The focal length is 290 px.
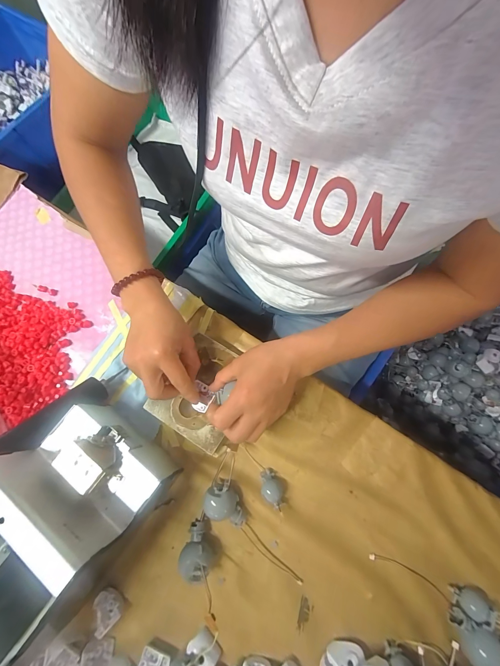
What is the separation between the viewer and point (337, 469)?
342 millimetres

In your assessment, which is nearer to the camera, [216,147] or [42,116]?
[216,147]

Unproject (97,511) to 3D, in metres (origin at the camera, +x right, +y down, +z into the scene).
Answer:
(-0.146, 0.171, 0.276)

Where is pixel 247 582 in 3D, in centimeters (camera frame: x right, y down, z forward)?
(-0.3, 27.9, 32.2)

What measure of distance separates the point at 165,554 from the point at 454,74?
1.541 feet

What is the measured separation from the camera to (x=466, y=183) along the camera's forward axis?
161mm

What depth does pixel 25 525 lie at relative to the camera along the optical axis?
220mm

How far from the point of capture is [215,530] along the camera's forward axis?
0.34m

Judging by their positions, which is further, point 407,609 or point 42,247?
point 42,247

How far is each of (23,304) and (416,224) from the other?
19.84 inches

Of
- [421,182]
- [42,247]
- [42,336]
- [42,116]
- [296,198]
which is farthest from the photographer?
[42,116]

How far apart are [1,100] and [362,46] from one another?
1.30 meters

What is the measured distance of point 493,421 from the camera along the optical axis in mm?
575

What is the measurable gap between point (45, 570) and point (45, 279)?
38.1cm

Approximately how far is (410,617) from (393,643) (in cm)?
3.1

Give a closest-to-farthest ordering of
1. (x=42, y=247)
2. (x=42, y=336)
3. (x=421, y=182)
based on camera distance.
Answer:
(x=421, y=182)
(x=42, y=336)
(x=42, y=247)

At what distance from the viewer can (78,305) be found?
0.42 meters

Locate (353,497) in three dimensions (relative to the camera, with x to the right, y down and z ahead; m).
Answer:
(0.119, 0.191, 0.334)

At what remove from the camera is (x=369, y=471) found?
341 mm

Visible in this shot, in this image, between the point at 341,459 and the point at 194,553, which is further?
the point at 341,459

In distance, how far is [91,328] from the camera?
0.41 metres

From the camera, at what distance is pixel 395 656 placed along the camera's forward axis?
285 millimetres

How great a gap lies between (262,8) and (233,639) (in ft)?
1.70
